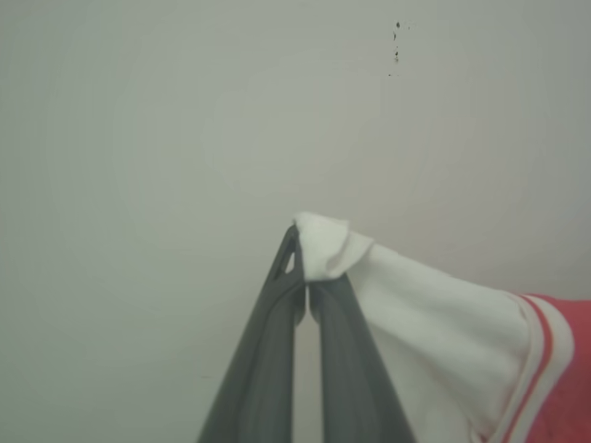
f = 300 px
### Depth of the pale wall at (109,153) from the viewer? I need it in inches. Number only.
11.9

### What's the distance from my viewpoint to pixel (90,196)? I need it in inches. Number only.
12.2

### How far is pixel (312,131) from where the picture was taken? I need it in inches. Number only.
11.9

